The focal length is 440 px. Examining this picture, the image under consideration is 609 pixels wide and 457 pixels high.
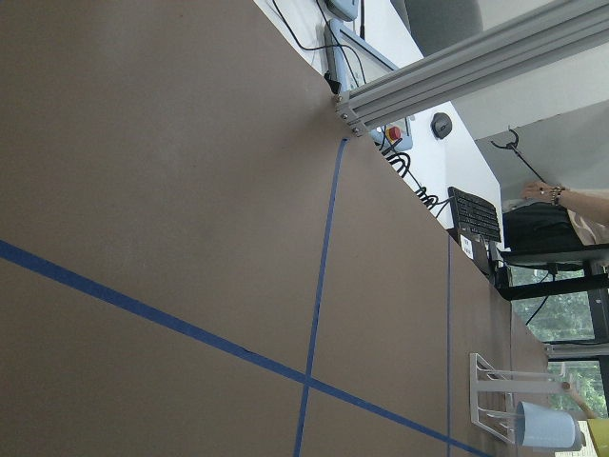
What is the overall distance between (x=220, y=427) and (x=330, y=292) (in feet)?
0.720

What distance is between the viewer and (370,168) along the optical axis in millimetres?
702

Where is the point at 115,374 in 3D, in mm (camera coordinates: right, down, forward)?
(-136, 103, 318)

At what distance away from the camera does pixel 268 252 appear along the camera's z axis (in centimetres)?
47.3

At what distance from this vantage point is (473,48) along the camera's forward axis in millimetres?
524

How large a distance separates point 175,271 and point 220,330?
0.070 meters

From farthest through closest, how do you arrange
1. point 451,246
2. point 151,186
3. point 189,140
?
point 451,246
point 189,140
point 151,186

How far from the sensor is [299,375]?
473mm

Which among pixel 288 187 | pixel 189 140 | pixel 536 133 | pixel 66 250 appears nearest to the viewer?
pixel 66 250

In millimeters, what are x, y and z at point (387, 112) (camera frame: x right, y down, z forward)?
(117, -167, 625)

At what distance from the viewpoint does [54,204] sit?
0.308 meters

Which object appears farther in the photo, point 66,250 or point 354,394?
point 354,394

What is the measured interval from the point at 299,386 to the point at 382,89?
393 mm

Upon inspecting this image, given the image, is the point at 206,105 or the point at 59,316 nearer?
the point at 59,316

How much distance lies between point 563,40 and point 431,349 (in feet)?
1.619

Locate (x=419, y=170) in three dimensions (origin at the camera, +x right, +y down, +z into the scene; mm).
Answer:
(297, -157, 1152)

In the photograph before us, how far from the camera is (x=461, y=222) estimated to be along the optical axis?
50.47 inches

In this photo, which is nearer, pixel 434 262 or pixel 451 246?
pixel 434 262

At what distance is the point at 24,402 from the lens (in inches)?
10.63

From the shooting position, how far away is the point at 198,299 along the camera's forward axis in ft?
1.277

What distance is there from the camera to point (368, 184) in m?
0.686

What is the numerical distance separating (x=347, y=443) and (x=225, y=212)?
306 millimetres

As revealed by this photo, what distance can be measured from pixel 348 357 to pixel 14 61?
45.2cm
